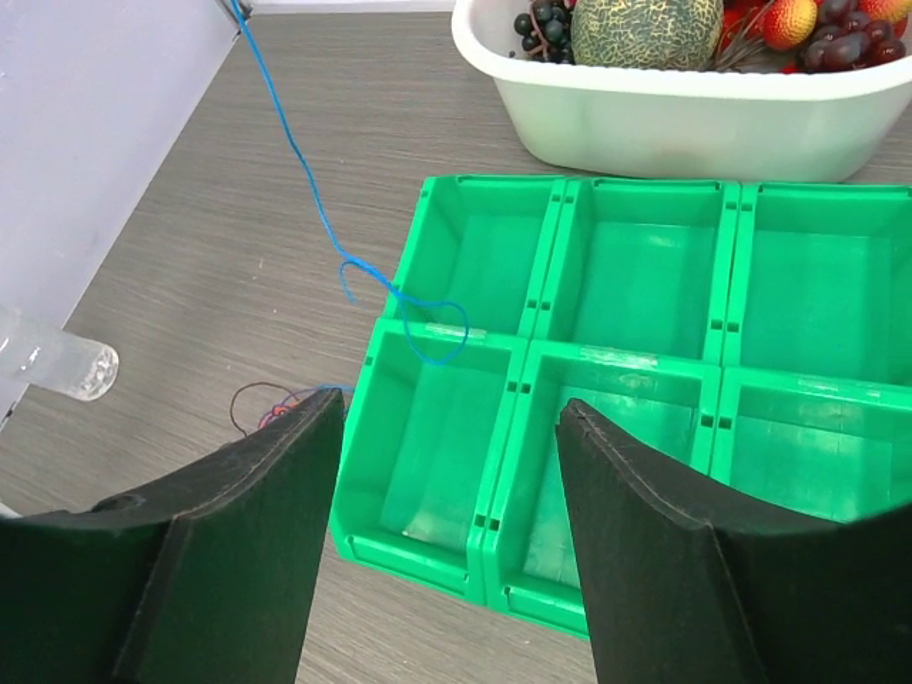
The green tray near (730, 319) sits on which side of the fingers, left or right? right
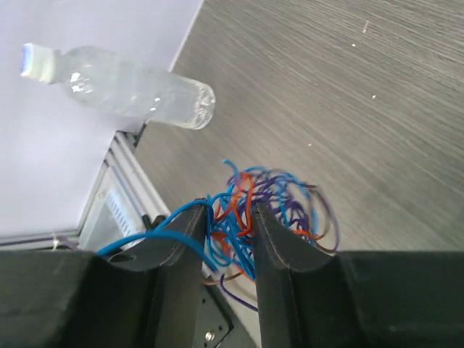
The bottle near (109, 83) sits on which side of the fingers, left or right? left
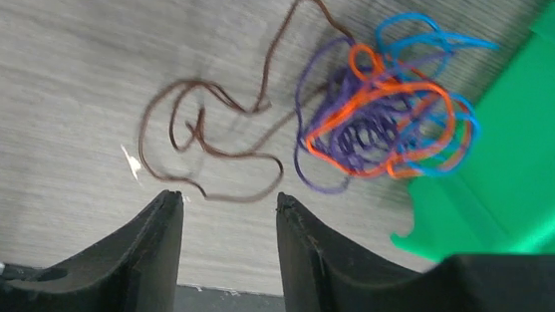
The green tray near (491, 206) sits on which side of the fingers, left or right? right
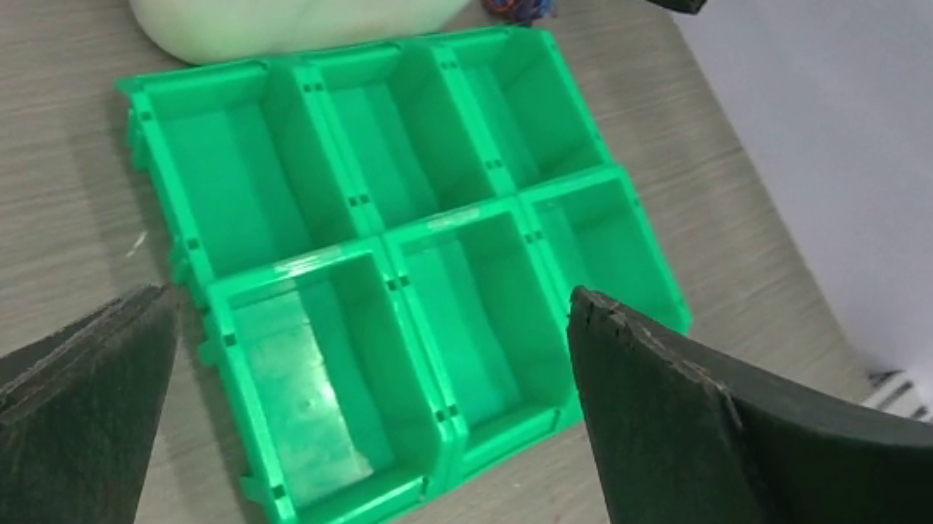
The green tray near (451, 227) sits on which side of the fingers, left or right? right
